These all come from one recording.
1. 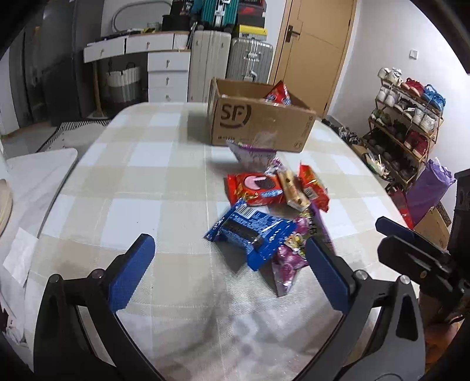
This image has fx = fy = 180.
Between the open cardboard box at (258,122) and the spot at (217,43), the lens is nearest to the open cardboard box at (258,122).
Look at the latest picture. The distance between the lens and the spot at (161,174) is 299 millimeters.
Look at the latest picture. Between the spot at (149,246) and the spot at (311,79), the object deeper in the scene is the spot at (311,79).
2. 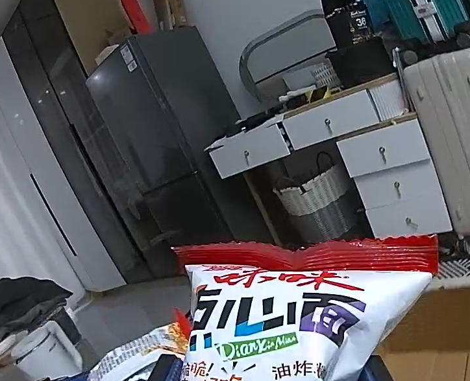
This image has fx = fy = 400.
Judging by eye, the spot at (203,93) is 2544 millimeters from the camera.
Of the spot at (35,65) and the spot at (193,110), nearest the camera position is the spot at (193,110).
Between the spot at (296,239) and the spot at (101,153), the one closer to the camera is the spot at (296,239).
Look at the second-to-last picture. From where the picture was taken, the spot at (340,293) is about 59 millimeters away.
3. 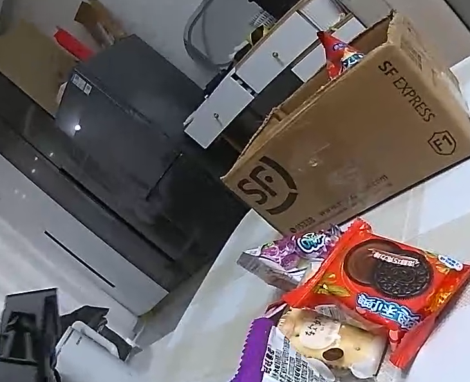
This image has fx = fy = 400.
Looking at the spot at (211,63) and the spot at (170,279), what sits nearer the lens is the spot at (211,63).
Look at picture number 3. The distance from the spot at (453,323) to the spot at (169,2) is 2700 millimeters.
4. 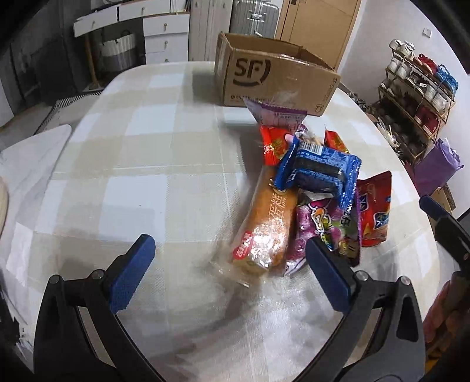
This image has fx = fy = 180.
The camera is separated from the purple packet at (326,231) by 143 millimeters.
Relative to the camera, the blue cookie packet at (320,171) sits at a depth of 152 millimeters.
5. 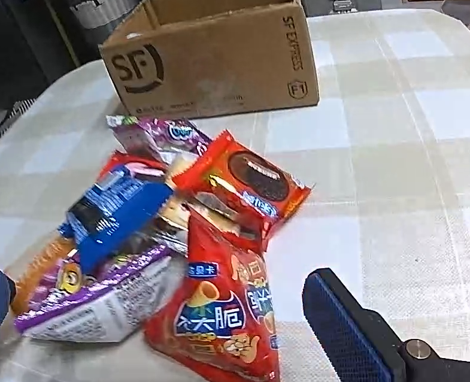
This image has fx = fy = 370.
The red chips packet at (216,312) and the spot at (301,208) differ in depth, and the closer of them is the red chips packet at (216,312).
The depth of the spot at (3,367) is 224 millimeters.
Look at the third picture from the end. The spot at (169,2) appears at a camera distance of 2438 millimeters.
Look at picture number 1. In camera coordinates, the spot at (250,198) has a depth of 261 millimeters.
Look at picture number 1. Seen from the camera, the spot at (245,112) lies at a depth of 332 millimeters.
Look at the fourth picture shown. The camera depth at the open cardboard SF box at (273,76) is 258 millimeters.
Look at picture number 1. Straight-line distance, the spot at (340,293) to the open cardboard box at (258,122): 340 millimeters.
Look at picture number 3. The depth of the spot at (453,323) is 173 millimeters.
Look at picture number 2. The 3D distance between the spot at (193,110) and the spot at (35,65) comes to 1585 millimeters.
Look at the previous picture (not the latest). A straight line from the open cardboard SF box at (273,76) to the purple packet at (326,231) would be 250 millimeters long.
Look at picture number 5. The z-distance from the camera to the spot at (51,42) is 2097 millimeters.
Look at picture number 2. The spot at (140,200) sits 2867 millimeters from the camera.
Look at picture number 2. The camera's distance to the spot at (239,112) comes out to 2711 millimeters.
